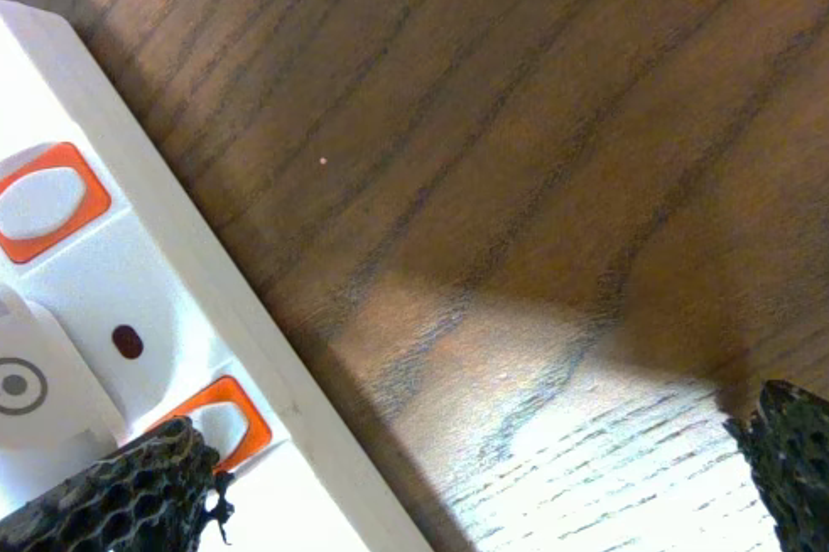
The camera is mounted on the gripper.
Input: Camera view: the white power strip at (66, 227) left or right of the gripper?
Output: left
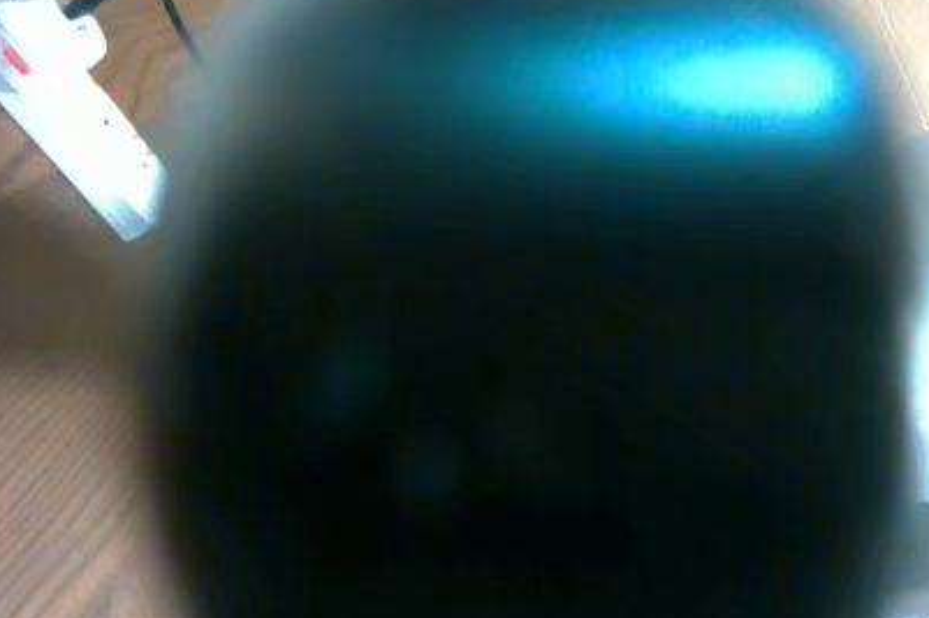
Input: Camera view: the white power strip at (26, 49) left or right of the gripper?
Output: left
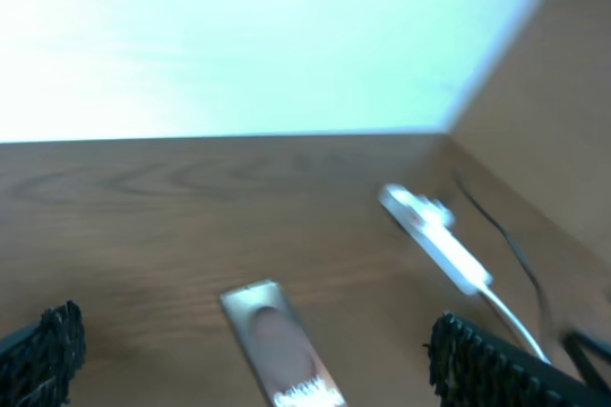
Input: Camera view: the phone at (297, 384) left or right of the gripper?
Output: right
